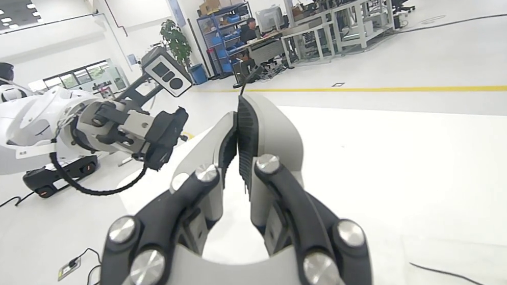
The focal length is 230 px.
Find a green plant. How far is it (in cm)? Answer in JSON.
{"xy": [174, 40], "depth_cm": 567.7}
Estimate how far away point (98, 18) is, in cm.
679.9
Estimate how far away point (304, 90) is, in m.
3.003
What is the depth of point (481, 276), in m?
0.225
